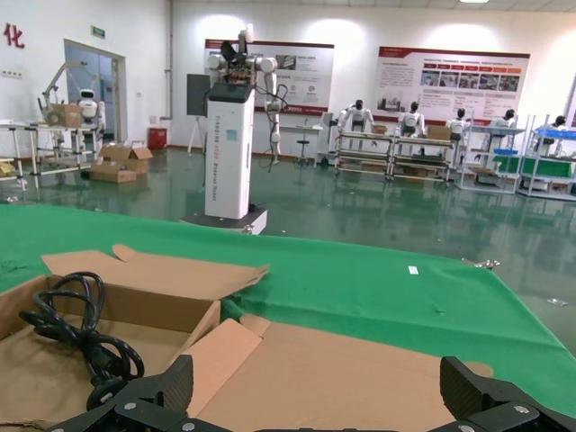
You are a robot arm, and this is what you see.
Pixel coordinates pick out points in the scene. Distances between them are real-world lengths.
| line length the point at <460, 331> to the point at <553, 125> | 6.88m. |
| camera range to the point at <489, 208> | 4.63m. |
| less depth (the point at <460, 331> vs the point at <474, 21>) | The point at <460, 331>. |
| the point at <552, 111> depth estimate | 6.10m. |
| depth to the point at <282, 407> | 0.33m. |
| distant one of the point at <553, 125>, the point at <159, 300> | The point at <553, 125>. |
| the point at <282, 407> to the point at <552, 111> straight line | 7.65m. |
